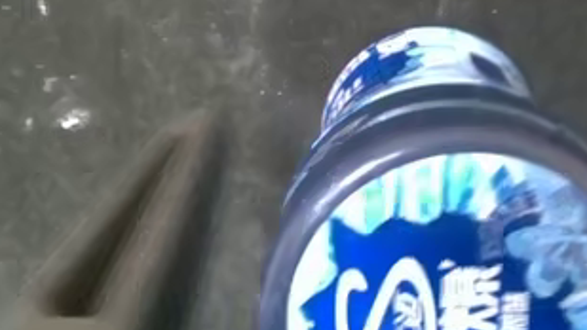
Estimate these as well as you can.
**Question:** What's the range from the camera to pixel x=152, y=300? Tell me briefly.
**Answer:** It's about 9.2 centimeters away.

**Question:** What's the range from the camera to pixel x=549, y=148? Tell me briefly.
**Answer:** It's about 7.1 centimeters away.

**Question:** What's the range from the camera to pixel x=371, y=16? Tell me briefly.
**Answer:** It's about 13.2 centimeters away.

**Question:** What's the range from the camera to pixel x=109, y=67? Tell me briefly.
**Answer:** It's about 14.6 centimeters away.

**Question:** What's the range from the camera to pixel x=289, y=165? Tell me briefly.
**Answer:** It's about 14.7 centimeters away.

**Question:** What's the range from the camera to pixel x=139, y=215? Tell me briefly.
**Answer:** It's about 10.7 centimeters away.

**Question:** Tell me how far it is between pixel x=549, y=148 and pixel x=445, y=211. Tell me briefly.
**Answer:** Around 1.5 centimeters, point to point.

